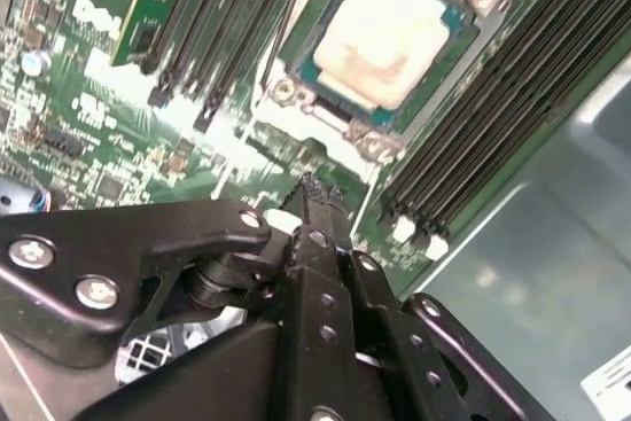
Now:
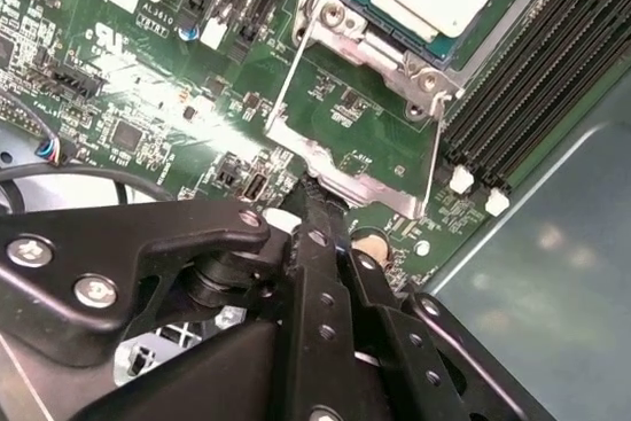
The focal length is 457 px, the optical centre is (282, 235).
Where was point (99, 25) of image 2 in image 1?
[84, 95]
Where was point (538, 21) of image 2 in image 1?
[467, 94]
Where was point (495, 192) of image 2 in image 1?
[435, 238]
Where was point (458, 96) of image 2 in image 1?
[400, 157]
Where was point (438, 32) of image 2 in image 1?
[378, 105]
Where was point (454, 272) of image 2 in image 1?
hidden
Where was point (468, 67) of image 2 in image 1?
[409, 130]
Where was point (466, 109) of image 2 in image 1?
[407, 168]
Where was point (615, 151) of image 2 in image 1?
[534, 209]
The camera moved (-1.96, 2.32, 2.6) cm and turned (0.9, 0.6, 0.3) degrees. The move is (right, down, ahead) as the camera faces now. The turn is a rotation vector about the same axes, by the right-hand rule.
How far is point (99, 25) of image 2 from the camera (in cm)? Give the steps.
Same point in image 1: (84, 95)
Lens distortion: small
With the camera's turn undone = (84, 95) rotated by (-0.9, -0.6, -0.3) degrees = (79, 103)
Disparity in y = 103 − 25 = 78 px
Pixels from centre = 103 − 235 = -132 px
Depth = (focal length × move down − pixels from centre × move ahead) ÷ disparity = (457 × 2.32 − (-132) × 2.6) ÷ 78 = (1060.24 − (-343.2)) ÷ 78 = 1403.44 ÷ 78 = 18.0 cm
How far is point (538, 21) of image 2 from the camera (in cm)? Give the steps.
Same point in image 1: (467, 94)
Lens distortion: small
With the camera's turn undone = (467, 94) rotated by (-0.9, -0.6, -0.3) degrees = (460, 101)
Disparity in y = 101 − 21 = 80 px
Pixels from centre = 101 − 235 = -134 px
Depth = (focal length × move down − pixels from centre × move ahead) ÷ disparity = (457 × 2.32 − (-134) × 2.6) ÷ 80 = (1060.24 − (-348.4)) ÷ 80 = 1408.64 ÷ 80 = 17.6 cm
